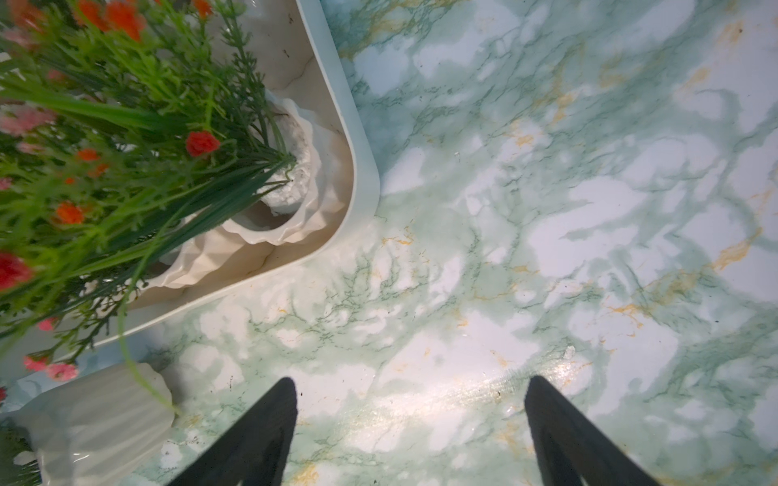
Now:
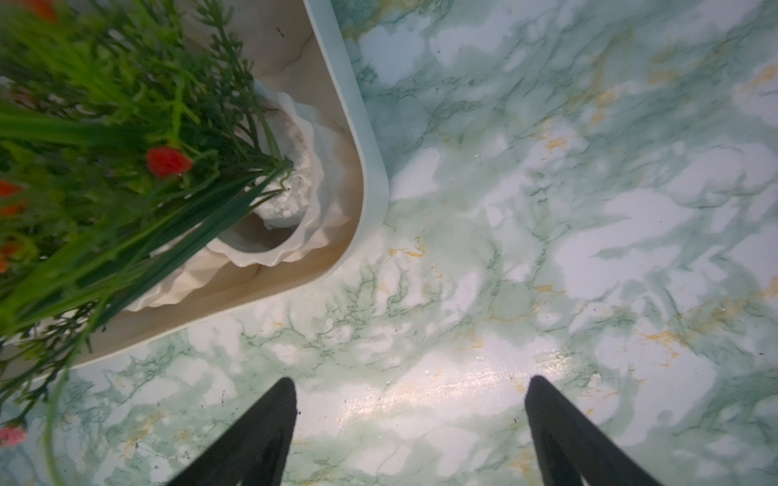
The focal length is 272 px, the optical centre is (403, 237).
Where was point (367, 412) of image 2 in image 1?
[363, 391]
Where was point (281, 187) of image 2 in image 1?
[286, 179]
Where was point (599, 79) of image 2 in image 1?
[559, 84]
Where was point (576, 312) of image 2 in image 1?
[549, 289]
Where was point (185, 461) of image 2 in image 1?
[194, 446]
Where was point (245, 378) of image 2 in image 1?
[252, 363]
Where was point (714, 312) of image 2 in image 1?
[672, 284]
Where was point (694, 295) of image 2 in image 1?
[653, 269]
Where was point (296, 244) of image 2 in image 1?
[298, 222]
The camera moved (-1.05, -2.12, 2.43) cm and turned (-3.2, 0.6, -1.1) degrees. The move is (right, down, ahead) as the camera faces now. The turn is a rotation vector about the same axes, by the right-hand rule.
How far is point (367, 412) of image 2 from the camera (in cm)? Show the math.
Same point in image 1: (363, 391)
Lens distortion: small, but non-square pixels can throw off triangulation
Depth by eye ≈ 22.3 cm
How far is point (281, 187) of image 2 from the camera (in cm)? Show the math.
Same point in image 1: (286, 179)
Lens distortion: small
With the camera's turn undone = (286, 179) rotated by (3.2, -0.6, 1.1) degrees = (282, 160)
Parallax in y = 160 - 187 = -27 px
Pixels from centre = 160 - 237 = -77 px
Depth = (focal length * move down - pixels from centre * move ahead) / parallax = (272 * (-2.12) - (-77) * 2.43) / (-27) = (-576.64 - (-187.11)) / (-27) = -389.53 / (-27) = 14.4 cm
